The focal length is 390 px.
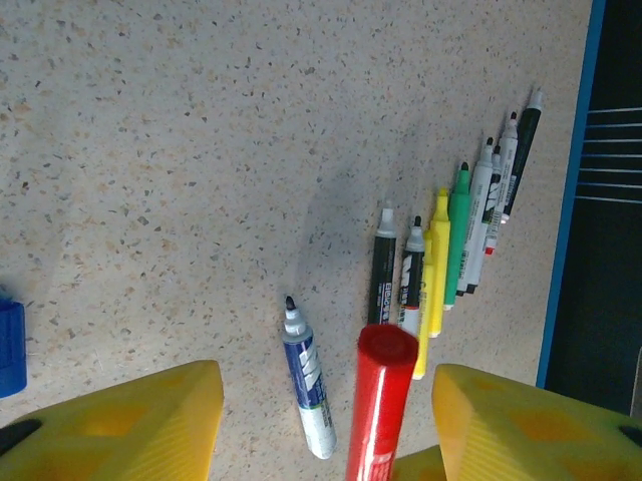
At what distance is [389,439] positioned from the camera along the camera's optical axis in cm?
10.9

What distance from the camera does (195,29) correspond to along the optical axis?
0.17 m

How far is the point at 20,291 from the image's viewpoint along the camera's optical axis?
0.496 feet

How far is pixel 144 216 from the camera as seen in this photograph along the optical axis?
17.6 cm

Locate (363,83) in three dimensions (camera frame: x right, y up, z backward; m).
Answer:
(0.027, 0.097, -0.243)

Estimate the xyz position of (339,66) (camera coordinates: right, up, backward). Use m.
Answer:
(0.011, 0.102, -0.229)

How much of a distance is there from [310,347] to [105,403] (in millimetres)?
165

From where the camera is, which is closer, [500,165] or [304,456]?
[304,456]

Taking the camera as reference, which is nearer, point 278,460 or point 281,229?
point 281,229

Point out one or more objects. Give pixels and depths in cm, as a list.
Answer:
- blue cap (8, 346): 14.2 cm
- uncapped blue-labelled pen (309, 385): 23.5 cm

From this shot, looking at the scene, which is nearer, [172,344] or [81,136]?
[81,136]

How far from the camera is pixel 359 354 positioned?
9.8cm

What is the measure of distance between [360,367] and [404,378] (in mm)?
11

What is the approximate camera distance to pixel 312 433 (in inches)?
9.84

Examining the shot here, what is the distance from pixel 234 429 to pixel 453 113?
274 millimetres

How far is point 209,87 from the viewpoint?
0.18 meters

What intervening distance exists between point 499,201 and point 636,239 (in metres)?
0.27

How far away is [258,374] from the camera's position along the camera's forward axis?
23.2cm
